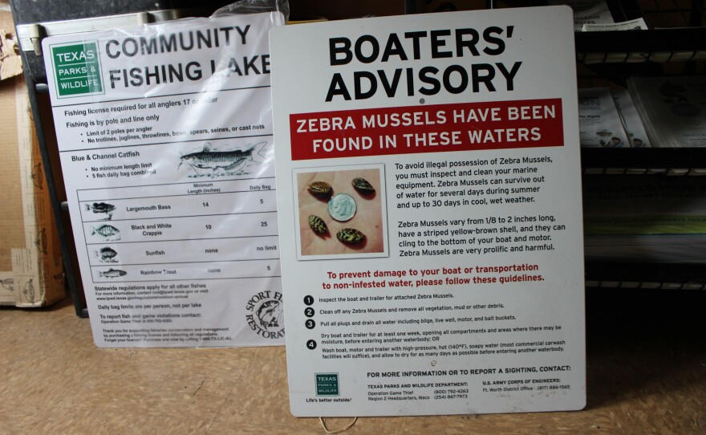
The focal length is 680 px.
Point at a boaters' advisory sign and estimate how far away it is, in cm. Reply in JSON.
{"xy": [431, 212], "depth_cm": 103.9}
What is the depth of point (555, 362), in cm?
104.7
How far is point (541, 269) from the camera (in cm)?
103.8
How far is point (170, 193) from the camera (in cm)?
125.6
